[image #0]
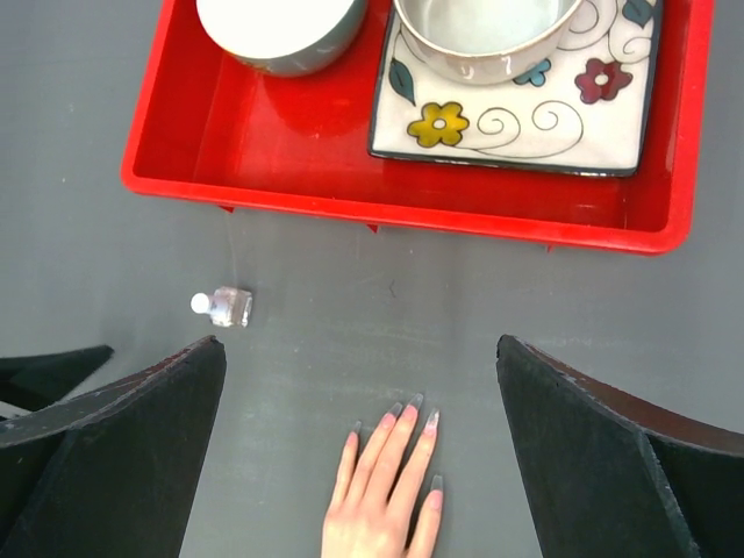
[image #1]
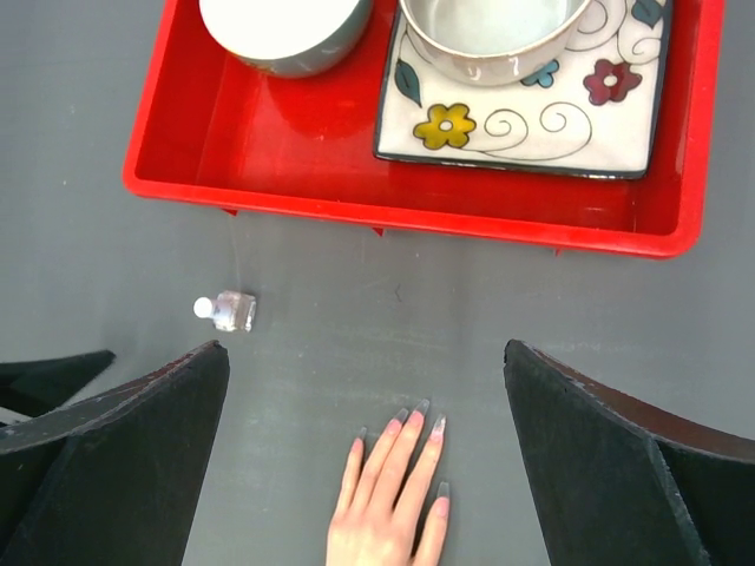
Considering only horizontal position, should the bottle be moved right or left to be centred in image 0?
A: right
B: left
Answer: A
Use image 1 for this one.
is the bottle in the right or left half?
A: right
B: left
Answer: B
